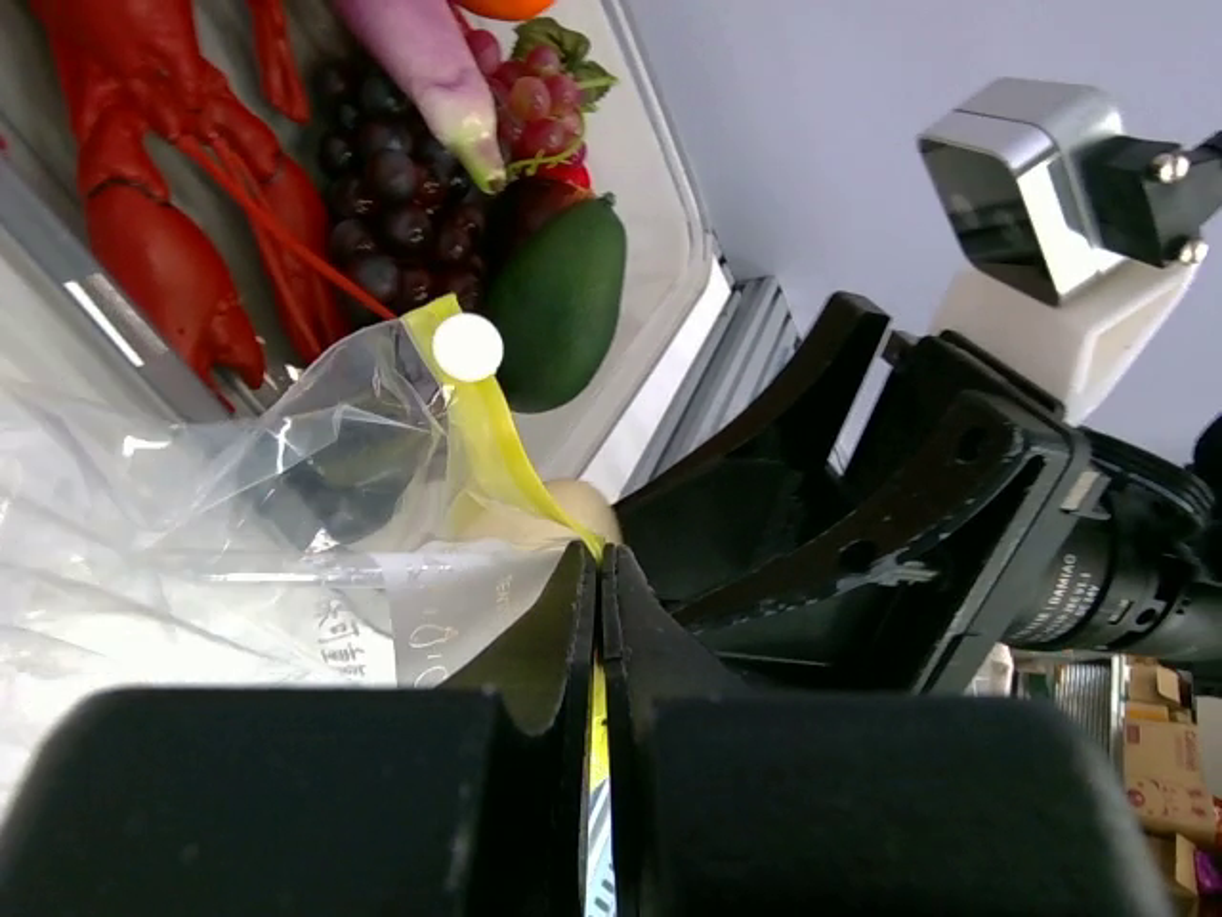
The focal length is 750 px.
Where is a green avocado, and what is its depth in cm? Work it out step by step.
Position in the image: (554, 300)
Endpoints: (554, 218), (554, 407)
Size in pixels = 407 - 218 = 189 px
Physical size: about 8.0 cm
Depth = focal length * physical size / size in pixels = 750 * 8.0 / 189 = 31.7 cm
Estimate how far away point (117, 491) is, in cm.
23.4
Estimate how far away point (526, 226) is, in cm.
35.4
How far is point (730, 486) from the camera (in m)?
0.213
